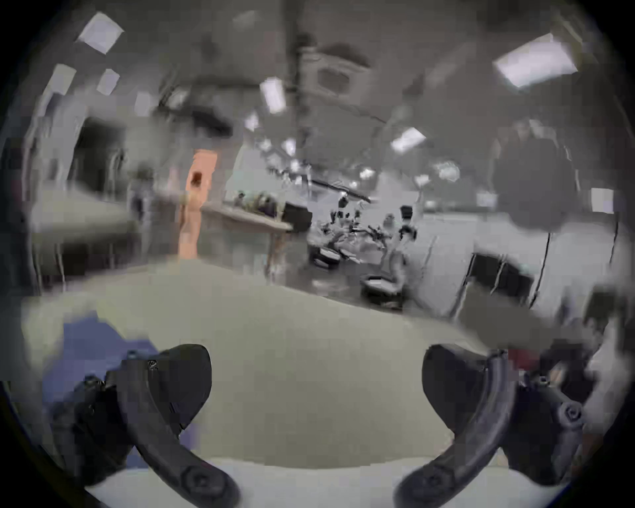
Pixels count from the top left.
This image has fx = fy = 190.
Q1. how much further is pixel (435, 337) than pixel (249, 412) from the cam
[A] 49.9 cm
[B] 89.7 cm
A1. [A] 49.9 cm

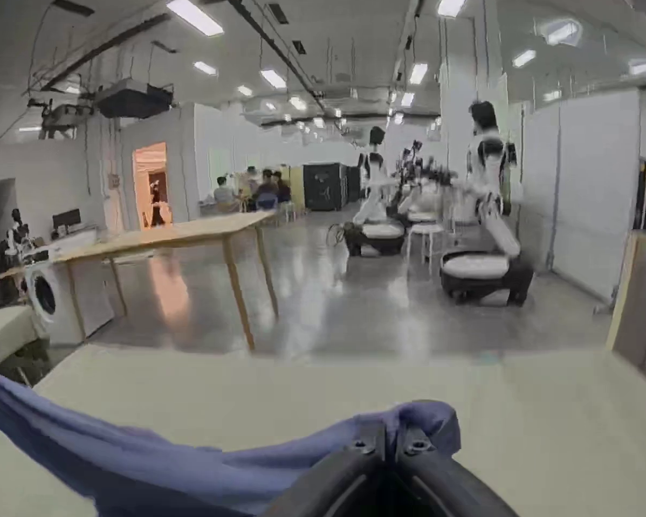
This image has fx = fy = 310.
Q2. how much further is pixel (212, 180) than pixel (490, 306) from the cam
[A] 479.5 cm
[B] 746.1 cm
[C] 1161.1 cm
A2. [A] 479.5 cm

